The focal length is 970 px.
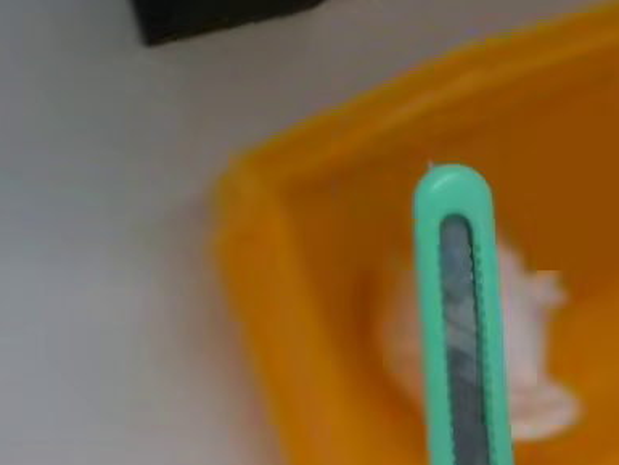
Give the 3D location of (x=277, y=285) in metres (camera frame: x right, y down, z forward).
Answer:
(-0.009, 0.015, 0.275)

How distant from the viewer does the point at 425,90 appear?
23.7 centimetres

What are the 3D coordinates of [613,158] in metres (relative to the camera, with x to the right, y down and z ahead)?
(0.117, -0.029, 0.386)

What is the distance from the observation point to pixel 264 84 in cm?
33.3

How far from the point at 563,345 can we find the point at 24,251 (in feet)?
0.645

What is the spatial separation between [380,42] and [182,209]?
0.333 ft

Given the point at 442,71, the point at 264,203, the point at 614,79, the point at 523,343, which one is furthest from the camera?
the point at 614,79

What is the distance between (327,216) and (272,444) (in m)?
0.077

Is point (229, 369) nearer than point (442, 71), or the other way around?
point (442, 71)

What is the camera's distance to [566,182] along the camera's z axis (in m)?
0.376

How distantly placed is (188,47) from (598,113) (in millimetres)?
164

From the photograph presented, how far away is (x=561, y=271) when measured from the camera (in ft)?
1.218

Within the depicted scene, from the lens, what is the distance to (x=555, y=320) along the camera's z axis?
0.366m

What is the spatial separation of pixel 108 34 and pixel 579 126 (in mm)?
183

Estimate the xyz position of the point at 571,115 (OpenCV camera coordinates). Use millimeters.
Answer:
(99, -45, 380)

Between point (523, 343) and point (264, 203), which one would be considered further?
point (523, 343)

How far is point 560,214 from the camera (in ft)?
1.227

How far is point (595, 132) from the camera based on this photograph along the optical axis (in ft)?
1.259

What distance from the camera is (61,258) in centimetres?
29.3

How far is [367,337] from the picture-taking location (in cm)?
33.0

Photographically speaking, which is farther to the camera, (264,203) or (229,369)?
(229,369)

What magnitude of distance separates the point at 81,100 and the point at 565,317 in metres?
0.192

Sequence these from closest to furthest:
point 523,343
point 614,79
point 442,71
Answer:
point 442,71 → point 523,343 → point 614,79
